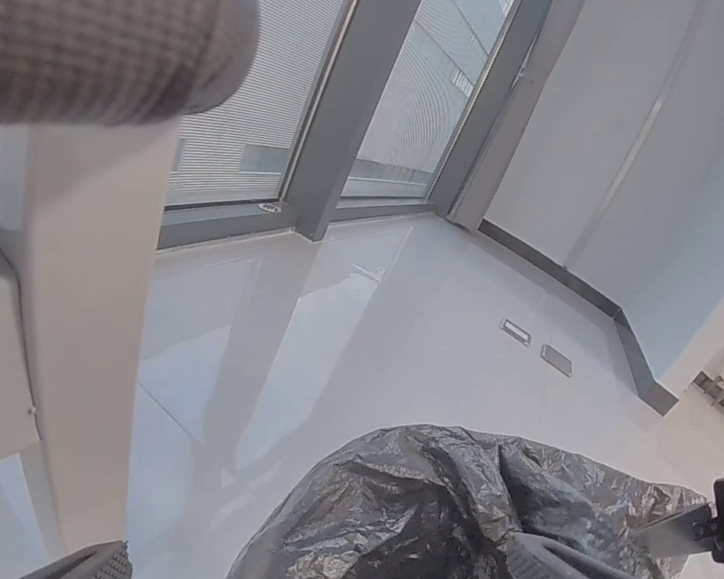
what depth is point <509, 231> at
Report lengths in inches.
Depth: 99.4 inches.
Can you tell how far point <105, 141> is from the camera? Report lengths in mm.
Close to 53 millimetres.
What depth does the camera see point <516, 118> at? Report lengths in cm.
That's 232.6 centimetres.
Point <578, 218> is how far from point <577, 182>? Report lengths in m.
Looks like 0.214 metres.
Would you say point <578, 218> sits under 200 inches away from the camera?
yes
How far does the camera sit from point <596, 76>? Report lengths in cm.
Point <596, 76> sits about 213.6 centimetres away.
